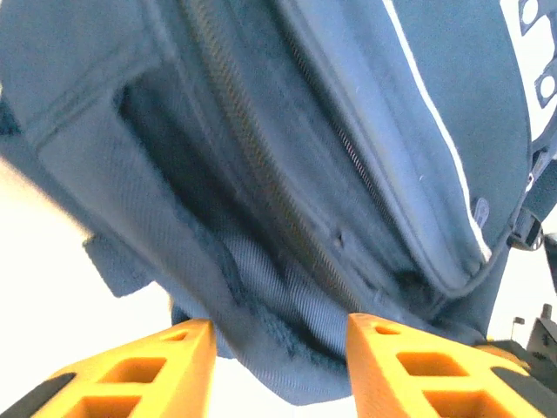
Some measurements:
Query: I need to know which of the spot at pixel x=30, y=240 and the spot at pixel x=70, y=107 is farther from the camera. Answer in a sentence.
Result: The spot at pixel x=30, y=240 is further away.
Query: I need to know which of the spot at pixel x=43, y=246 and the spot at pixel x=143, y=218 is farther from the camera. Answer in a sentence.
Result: The spot at pixel x=43, y=246 is further away.
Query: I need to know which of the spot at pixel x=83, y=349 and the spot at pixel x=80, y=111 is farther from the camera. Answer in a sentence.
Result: The spot at pixel x=83, y=349 is further away.
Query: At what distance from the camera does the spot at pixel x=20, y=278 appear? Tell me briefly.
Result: About 12.7 cm.
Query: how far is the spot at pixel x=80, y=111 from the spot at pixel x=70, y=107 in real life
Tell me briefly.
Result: About 0.3 cm apart.
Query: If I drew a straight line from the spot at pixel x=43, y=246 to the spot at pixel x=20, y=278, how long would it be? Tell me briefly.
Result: Approximately 1.4 cm.
